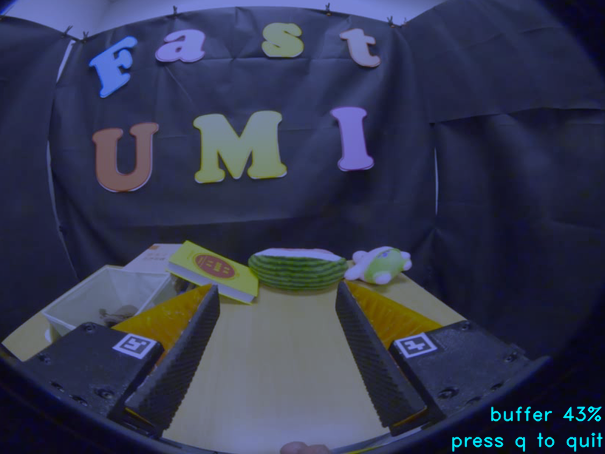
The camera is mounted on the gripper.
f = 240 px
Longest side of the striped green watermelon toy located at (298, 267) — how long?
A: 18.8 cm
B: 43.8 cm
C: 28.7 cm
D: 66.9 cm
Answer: C
